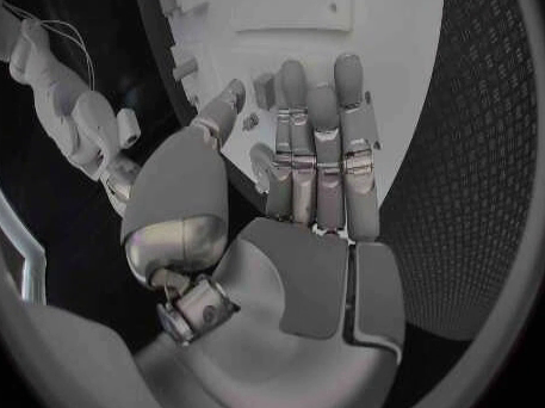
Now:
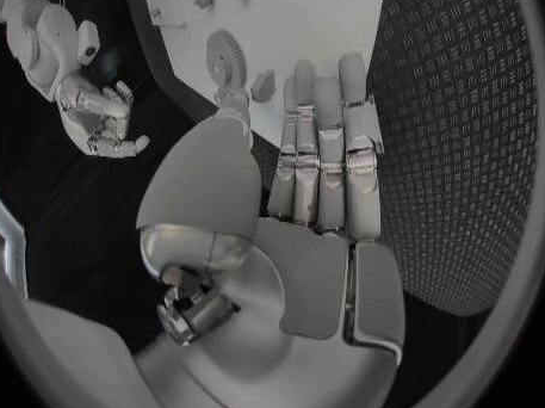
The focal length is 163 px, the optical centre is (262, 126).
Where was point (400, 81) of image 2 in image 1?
[398, 216]
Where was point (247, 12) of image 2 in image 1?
hidden
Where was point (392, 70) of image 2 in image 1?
[394, 210]
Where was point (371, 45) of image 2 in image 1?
[381, 198]
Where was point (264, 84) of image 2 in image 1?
hidden
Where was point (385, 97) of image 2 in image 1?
[388, 221]
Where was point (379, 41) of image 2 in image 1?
[387, 195]
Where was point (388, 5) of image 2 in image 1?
[396, 179]
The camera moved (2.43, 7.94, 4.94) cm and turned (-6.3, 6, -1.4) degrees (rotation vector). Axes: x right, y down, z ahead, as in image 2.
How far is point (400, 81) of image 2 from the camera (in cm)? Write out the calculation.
Same point in image 1: (398, 216)
Lens distortion: too large to triangulate
Depth by eye ≈ 8.0 cm
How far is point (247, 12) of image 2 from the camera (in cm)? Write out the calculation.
Same point in image 1: hidden, so can't triangulate
Depth by eye ≈ 13.0 cm
